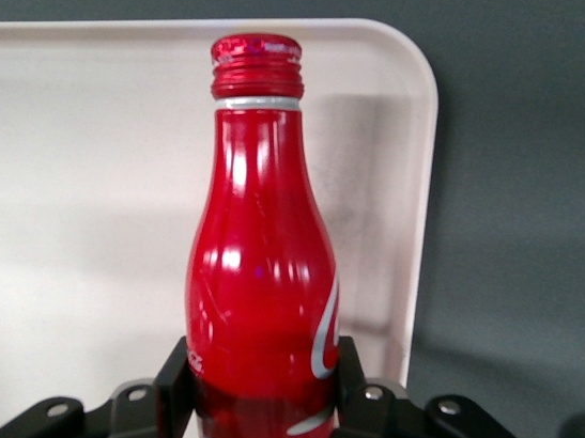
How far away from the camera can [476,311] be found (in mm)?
179

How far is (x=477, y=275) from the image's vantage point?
17.8 cm

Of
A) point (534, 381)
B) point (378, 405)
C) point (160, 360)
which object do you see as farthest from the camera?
point (160, 360)

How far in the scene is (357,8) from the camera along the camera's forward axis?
0.18 m

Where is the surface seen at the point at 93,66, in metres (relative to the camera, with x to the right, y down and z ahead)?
(-0.103, -0.079, 0.211)

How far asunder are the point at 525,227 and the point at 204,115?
0.15 m

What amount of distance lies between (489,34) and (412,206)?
3.13 inches

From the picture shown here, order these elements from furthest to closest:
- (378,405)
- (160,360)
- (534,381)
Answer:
(160,360) → (534,381) → (378,405)

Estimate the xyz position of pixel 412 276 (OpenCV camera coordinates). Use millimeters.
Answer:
(52, 25, 179)

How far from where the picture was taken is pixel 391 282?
0.604ft

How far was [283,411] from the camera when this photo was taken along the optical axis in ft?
0.39

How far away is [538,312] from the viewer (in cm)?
17.4

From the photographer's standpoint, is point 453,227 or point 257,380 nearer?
point 257,380

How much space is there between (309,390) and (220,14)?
171 mm

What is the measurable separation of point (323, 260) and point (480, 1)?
5.37 inches

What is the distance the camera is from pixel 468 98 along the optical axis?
6.93 inches

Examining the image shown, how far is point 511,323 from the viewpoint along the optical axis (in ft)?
0.58

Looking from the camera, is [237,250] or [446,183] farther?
[446,183]

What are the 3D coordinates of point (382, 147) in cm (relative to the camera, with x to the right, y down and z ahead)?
(4.0, -3.1, 18.2)

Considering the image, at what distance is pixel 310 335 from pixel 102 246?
142mm

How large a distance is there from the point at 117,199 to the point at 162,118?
0.157ft

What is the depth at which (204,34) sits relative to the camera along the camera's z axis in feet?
0.63

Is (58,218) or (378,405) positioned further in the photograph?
(58,218)
